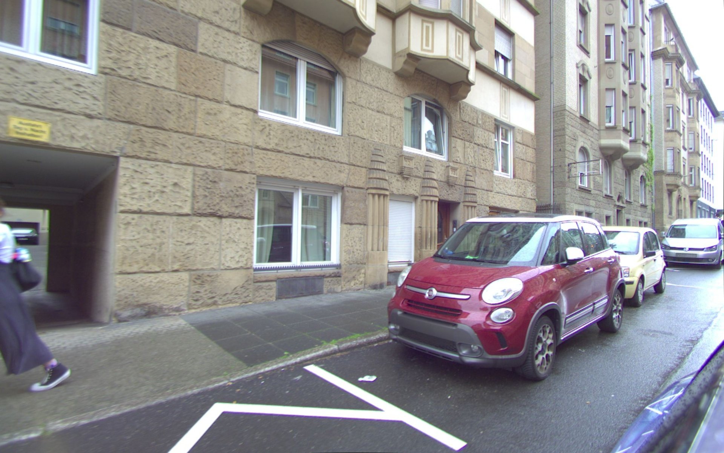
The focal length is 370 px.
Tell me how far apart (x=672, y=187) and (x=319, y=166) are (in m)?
34.1

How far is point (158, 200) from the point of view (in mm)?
5641

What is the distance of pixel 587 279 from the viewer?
446 cm

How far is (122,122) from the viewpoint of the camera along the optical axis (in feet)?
17.5

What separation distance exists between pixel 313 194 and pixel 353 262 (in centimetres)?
168

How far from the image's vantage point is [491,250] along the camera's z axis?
5.91 m

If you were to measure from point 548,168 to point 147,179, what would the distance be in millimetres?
16144

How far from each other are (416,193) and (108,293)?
6750 millimetres

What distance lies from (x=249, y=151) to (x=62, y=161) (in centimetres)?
293

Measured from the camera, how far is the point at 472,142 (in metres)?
11.2

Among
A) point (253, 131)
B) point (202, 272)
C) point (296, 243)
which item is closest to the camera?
point (202, 272)

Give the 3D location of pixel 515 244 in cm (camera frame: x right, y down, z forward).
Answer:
(273, 36, 645)

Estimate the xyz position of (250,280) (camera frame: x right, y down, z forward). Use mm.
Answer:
(-1868, 984, 6570)

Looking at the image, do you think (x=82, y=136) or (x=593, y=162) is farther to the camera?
(x=593, y=162)

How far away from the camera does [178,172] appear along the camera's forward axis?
19.1 feet

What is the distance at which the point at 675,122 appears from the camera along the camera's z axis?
29609 millimetres

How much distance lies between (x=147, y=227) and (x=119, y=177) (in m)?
0.77

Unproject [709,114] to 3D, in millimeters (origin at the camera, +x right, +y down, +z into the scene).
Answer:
(41891, -12342, 44469)

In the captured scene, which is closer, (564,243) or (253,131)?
(564,243)

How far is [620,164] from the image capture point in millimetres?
20893

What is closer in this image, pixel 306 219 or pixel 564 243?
pixel 564 243

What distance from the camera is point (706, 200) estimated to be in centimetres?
4124

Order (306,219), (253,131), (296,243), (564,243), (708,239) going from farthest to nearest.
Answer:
1. (708,239)
2. (306,219)
3. (296,243)
4. (253,131)
5. (564,243)
